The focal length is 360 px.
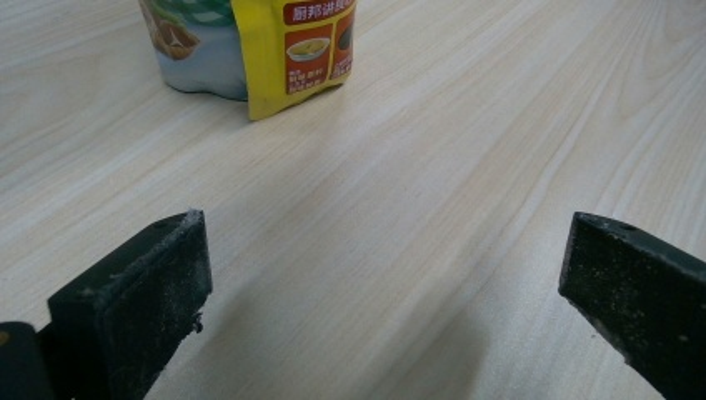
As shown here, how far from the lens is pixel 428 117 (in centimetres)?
15.6

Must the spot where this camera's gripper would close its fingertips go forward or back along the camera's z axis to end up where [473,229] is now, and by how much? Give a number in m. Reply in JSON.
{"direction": "forward", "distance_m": 0.018}

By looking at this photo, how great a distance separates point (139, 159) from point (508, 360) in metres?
0.142

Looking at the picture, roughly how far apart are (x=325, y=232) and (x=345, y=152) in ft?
0.115

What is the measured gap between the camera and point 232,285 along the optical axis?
11.3 centimetres

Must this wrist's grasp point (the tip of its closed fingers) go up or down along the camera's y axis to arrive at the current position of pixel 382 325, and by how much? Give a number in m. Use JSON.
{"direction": "down", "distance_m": 0.031}

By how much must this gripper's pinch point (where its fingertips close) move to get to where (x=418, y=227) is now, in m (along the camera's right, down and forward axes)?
(0.014, 0.002, 0.016)

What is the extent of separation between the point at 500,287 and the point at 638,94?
0.447 feet

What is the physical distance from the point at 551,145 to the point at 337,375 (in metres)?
0.128

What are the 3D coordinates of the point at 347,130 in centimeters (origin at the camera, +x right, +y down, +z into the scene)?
(-0.2, -2.8, 14.7)

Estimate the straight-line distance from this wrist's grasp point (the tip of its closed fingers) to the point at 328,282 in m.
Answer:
0.026

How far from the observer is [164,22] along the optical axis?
110 millimetres

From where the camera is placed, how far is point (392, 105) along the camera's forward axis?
0.157 m

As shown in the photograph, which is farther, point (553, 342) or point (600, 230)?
point (553, 342)

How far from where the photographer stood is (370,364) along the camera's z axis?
106mm

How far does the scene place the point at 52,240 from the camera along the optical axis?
0.113 meters

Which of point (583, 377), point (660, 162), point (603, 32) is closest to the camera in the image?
point (583, 377)

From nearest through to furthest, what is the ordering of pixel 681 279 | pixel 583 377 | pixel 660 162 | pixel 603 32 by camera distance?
pixel 681 279, pixel 583 377, pixel 660 162, pixel 603 32

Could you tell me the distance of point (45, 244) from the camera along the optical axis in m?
0.112

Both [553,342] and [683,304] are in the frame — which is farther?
[553,342]

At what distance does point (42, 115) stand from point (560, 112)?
21.5 centimetres

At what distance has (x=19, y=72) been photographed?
144 millimetres

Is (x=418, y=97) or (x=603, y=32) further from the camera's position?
(x=603, y=32)

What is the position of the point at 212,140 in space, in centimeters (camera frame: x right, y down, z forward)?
(-5.4, -2.3, 13.8)

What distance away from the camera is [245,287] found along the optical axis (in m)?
0.113

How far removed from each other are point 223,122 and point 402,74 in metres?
0.082

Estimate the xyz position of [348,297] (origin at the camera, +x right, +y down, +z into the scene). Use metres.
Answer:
(-0.001, 0.031, 0.115)
